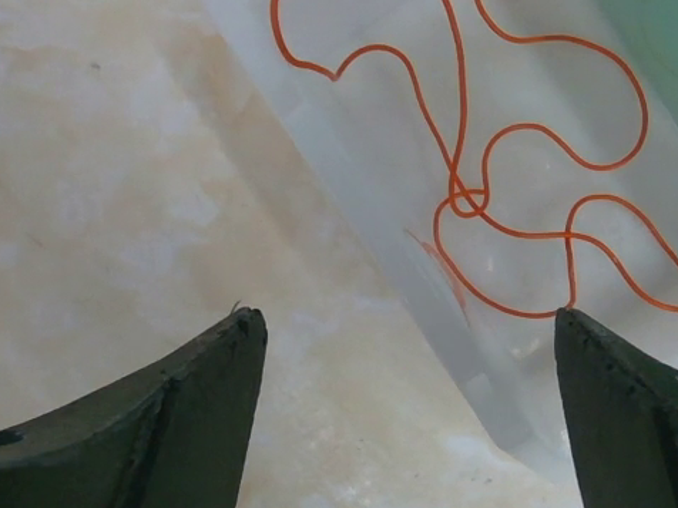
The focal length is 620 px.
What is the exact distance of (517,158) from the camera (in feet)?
0.723

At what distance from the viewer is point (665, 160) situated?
8.28 inches

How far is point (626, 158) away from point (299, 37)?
0.412 feet

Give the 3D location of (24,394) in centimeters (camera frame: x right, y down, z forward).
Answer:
(-12.7, 5.7, 26.6)

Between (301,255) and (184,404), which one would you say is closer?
(184,404)

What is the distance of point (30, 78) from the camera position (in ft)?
0.824

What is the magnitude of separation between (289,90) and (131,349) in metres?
0.145

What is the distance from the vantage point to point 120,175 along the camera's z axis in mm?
249

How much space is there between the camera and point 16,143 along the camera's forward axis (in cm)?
25.5

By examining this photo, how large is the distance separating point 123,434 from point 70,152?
7.77 inches

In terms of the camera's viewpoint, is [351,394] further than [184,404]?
Yes

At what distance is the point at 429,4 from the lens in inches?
8.62

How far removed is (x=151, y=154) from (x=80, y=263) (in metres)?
0.053

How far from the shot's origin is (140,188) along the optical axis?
0.815 ft

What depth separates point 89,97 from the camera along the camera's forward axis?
0.813 feet

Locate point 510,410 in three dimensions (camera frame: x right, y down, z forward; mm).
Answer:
(45, 41, 157)

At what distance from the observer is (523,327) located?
22.6 cm

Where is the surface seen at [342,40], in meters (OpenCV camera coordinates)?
(0.002, -0.074, 0.214)

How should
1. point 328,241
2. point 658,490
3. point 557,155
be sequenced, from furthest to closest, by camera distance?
point 328,241 > point 557,155 > point 658,490

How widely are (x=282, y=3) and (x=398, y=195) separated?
0.092 metres

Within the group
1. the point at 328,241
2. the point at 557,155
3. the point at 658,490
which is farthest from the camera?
the point at 328,241

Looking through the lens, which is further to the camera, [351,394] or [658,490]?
[351,394]

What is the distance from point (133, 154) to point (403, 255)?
138 millimetres
